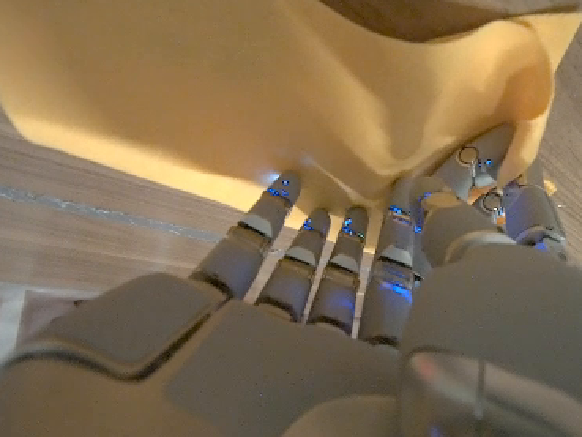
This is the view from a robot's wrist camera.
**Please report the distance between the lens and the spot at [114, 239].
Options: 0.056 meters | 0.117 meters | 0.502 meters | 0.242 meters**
0.242 meters

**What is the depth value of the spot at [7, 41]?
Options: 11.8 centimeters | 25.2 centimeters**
11.8 centimeters

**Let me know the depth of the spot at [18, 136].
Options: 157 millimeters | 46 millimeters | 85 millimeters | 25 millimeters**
157 millimeters

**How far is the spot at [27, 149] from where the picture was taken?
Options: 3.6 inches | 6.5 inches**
6.5 inches

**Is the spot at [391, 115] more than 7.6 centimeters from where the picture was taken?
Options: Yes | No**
Yes

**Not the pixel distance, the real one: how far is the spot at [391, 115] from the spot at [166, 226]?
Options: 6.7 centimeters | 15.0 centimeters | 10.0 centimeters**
15.0 centimeters

